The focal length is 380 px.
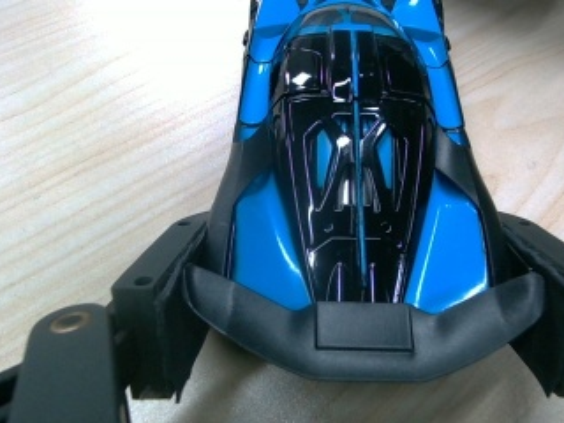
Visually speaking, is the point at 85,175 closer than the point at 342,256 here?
No

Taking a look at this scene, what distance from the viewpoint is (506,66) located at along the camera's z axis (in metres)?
0.145

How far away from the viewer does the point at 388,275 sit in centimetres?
6.8

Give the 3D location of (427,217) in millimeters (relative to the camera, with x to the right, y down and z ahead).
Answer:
(29, 1, 73)

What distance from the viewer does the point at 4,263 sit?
0.116 m

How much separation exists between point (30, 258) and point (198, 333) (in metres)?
0.067

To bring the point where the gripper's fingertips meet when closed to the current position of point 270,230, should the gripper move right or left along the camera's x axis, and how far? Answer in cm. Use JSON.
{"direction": "left", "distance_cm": 2.1}

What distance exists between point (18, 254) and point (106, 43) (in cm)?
9.5

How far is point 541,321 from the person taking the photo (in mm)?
66

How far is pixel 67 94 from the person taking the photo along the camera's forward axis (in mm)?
150

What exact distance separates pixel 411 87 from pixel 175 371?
75 mm

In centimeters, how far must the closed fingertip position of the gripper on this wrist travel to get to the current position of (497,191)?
5.2

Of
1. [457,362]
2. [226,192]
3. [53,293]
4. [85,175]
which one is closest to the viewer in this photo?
[457,362]

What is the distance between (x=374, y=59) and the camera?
85 mm

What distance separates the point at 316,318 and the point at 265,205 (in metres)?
0.025

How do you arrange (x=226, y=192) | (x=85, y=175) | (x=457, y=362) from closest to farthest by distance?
(x=457, y=362) < (x=226, y=192) < (x=85, y=175)

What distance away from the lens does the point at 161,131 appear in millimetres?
138

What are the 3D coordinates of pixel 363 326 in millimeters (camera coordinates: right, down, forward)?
(13, 19, 61)

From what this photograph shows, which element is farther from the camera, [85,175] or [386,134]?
[85,175]

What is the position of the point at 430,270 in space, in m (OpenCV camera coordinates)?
(0.028, 0.011, 0.069)

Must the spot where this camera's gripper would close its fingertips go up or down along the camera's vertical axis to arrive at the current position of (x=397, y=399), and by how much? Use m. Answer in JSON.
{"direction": "down", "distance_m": 0.038}

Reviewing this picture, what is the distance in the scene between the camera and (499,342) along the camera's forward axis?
0.060 metres

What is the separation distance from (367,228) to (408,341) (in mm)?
21

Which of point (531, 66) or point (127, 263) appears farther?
point (531, 66)

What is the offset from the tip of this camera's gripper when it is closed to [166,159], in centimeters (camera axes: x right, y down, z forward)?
(-5.7, -2.5, 1.9)

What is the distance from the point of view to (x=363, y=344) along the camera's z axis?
6.0cm

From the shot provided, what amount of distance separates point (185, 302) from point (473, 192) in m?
0.060
